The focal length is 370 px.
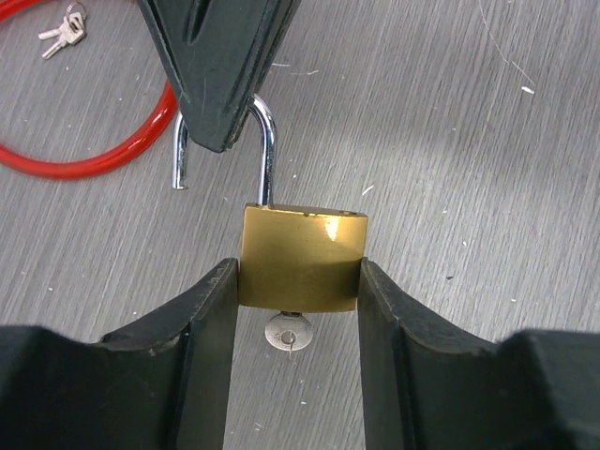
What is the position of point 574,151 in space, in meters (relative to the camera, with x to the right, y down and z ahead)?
(0.175, -0.048, 0.232)

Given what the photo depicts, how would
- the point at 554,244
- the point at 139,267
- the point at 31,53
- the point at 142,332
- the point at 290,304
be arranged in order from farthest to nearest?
1. the point at 31,53
2. the point at 139,267
3. the point at 554,244
4. the point at 290,304
5. the point at 142,332

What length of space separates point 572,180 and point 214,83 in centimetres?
22.9

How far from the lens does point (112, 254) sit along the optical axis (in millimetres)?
266

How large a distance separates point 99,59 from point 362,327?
0.315 metres

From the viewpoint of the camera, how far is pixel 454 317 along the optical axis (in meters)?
0.228

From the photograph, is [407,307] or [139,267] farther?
[139,267]

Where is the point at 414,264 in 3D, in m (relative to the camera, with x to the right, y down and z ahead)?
(0.073, 0.025, 0.236)

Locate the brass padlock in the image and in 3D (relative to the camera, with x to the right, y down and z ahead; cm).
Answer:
(302, 251), at (0.1, 0.9, 13.7)

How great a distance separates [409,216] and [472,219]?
0.040m

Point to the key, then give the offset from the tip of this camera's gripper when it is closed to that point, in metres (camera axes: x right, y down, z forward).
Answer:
[288,332], offset (-0.003, 0.026, -0.002)

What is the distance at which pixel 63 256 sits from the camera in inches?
10.68

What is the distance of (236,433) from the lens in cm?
8.0

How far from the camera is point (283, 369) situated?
23.8 cm

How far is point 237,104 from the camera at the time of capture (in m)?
0.123

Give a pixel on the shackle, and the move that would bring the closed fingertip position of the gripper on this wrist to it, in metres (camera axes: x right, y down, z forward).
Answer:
(266, 141), offset (-0.010, -0.049, -0.013)

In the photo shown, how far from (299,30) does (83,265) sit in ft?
0.772

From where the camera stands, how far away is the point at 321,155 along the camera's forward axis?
0.255 metres

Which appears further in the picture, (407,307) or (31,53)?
(31,53)

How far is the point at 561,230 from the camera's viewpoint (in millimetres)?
227
